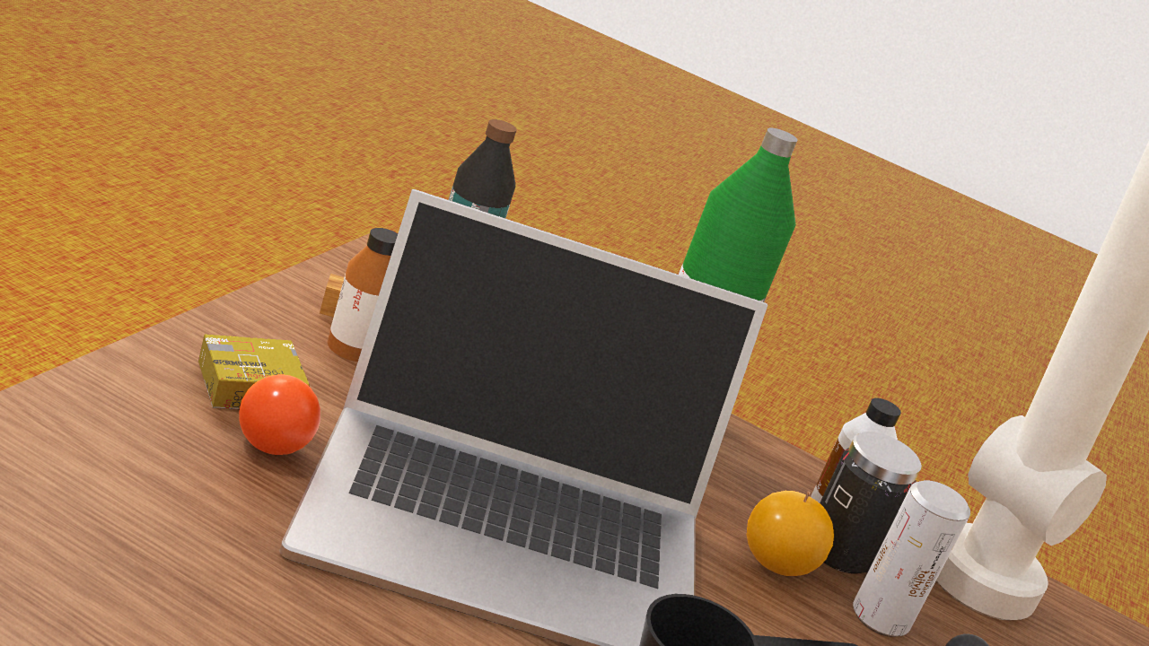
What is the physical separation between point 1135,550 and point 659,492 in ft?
8.356

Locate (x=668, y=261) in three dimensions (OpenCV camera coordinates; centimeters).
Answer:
(26.9, -17.6, 414.6)

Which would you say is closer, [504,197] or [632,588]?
[632,588]

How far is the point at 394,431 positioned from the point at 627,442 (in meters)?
0.206

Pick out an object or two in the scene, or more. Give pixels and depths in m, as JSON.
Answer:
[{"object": "laptop", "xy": [527, 429], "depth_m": 1.283}, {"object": "can", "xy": [911, 558], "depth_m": 1.206}]

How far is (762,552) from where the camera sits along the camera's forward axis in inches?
49.33

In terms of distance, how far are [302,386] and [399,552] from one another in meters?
0.167

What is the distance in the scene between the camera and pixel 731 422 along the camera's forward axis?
4.931ft

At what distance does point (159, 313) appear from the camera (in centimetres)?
303.3

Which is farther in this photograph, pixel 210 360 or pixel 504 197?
pixel 504 197

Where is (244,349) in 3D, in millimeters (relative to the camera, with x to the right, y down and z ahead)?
(-291, 23, 1274)

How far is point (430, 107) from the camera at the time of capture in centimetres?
466.7

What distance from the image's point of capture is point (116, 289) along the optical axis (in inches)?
120.69

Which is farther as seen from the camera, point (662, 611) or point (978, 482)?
point (978, 482)

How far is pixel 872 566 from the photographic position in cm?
124.3

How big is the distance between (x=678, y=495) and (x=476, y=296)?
0.253m

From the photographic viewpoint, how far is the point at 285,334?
137.9cm

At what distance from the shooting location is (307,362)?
134.5 cm
